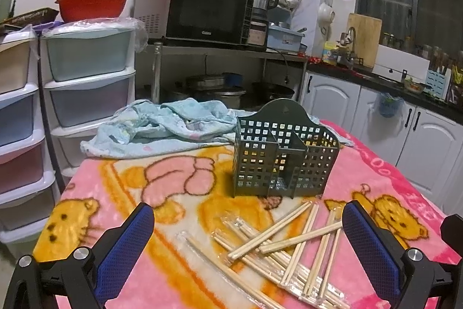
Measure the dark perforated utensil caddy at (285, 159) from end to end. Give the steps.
Actual size ≈ 17.4 cm
Edge pixels: (285, 195), (287, 99)
Size in pixels = √((287 - 285)² + (195 - 99)²) = 96 px
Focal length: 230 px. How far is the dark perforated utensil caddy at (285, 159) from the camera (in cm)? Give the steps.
Distance from the camera = focal length × actual size / size in pixels = 230 × 17.4 / 96 = 41.7 cm
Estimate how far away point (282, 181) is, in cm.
40.7
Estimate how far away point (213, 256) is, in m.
0.270
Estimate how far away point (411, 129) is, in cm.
121.0
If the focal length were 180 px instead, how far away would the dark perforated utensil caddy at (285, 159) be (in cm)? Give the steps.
Distance from the camera = focal length × actual size / size in pixels = 180 × 17.4 / 96 = 32.6 cm
